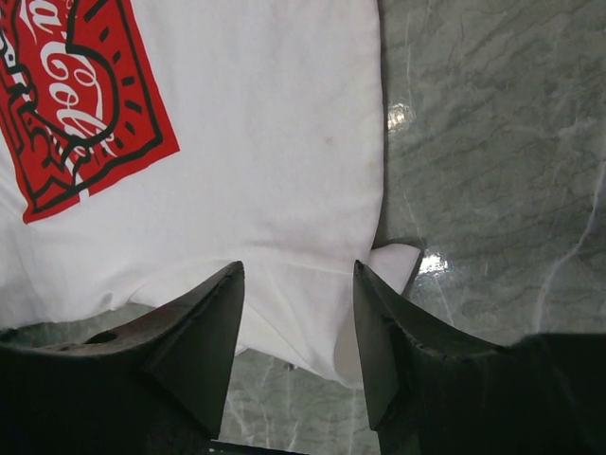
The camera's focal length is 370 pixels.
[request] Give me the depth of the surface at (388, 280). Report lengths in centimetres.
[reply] 20.8 cm
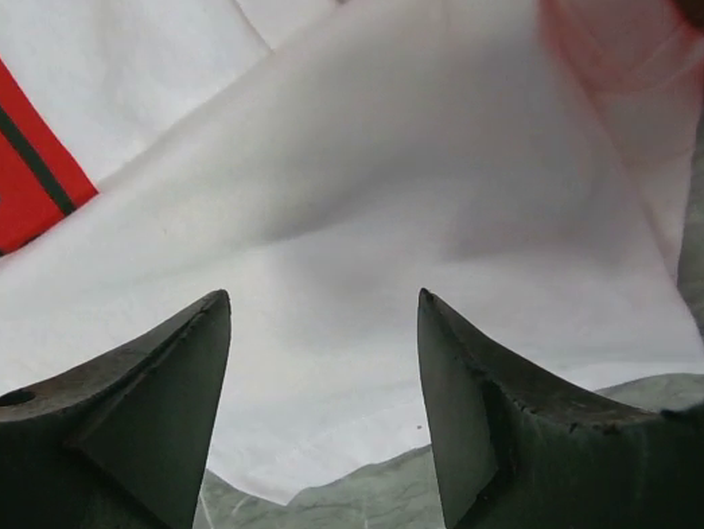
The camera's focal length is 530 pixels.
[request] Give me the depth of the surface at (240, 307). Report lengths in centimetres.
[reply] 18.9 cm
